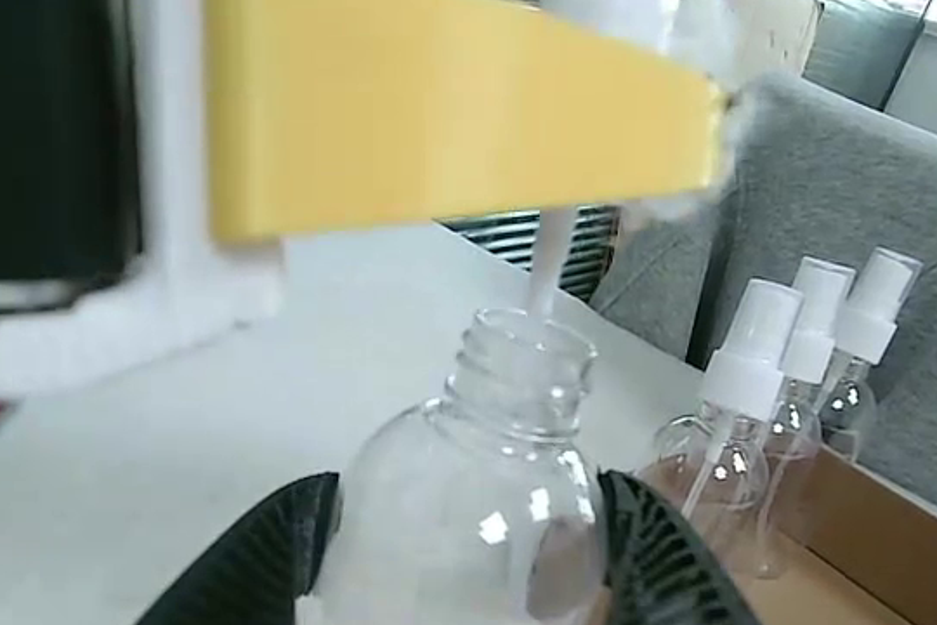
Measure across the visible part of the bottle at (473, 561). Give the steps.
Actual size: about 4.2 cm
Endpoints: (336, 527), (595, 592)
Size in the image = sqrt((595 - 336)^2 + (592 - 527)^2) = 267 px
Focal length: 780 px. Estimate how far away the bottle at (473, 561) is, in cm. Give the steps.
Distance from the camera = focal length * actual size / size in the image = 780 * 4.2 / 267 = 12.3 cm
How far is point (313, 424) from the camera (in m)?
0.38
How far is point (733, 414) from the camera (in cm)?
26.8
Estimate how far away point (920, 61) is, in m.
2.38
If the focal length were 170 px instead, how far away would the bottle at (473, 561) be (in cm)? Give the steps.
Distance from the camera = focal length * actual size / size in the image = 170 * 4.2 / 267 = 2.7 cm
